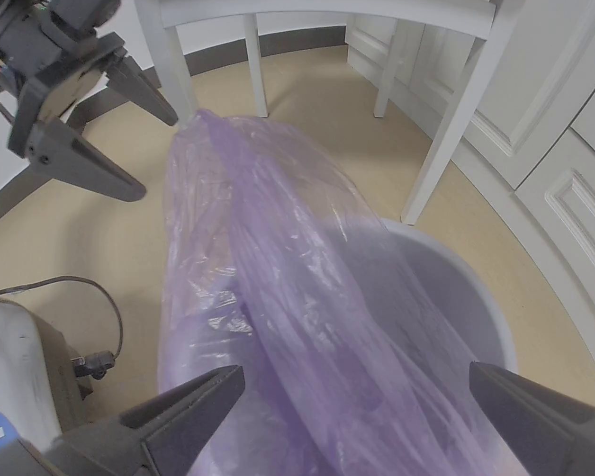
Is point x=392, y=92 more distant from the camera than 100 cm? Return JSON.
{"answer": false}
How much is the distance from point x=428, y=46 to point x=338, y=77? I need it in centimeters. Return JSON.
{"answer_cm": 39.1}
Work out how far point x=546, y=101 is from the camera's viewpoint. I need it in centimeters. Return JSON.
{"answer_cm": 24.0}
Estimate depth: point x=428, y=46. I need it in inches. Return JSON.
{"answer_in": 17.3}
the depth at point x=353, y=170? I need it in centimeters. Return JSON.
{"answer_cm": 54.0}
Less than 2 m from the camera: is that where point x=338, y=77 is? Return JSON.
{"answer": true}
